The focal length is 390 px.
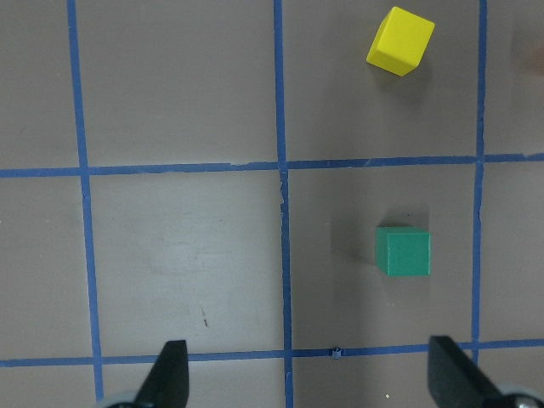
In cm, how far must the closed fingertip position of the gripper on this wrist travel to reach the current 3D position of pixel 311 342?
36.0

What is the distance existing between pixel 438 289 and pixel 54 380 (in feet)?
1.63

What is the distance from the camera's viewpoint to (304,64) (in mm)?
470

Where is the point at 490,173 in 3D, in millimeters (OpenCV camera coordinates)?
(266, -39, 485)

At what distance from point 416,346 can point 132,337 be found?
35.9 centimetres

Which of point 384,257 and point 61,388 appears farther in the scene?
point 61,388

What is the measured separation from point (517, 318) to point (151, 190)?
1.599 ft

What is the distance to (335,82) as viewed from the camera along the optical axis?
47.2 cm

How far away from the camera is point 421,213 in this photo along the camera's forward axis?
19.20 inches

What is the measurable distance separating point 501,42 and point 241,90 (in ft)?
1.04

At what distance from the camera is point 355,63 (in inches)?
18.53

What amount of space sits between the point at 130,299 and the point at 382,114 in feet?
1.26

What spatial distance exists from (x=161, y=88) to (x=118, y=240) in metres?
0.19

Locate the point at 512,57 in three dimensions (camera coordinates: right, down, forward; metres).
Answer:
(0.287, -0.179, 0.474)

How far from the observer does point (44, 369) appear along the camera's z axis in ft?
1.63

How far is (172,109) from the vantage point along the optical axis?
47.1 centimetres

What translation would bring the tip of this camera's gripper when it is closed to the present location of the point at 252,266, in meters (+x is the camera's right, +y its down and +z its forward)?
(-0.039, 0.018, 0.329)

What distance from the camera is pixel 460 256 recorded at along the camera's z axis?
1.618 feet

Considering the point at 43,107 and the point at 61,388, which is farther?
the point at 61,388

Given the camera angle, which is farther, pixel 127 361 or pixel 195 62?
pixel 127 361

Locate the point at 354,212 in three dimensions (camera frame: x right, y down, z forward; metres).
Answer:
(0.098, 0.008, 0.486)

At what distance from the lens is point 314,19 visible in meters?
0.47

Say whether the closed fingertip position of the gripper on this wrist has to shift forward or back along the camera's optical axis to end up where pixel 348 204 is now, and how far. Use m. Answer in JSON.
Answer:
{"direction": "forward", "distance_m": 0.325}

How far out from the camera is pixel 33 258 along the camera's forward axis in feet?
1.58

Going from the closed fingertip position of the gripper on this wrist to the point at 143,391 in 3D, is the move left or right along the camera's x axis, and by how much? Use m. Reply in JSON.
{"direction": "left", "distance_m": 0.050}
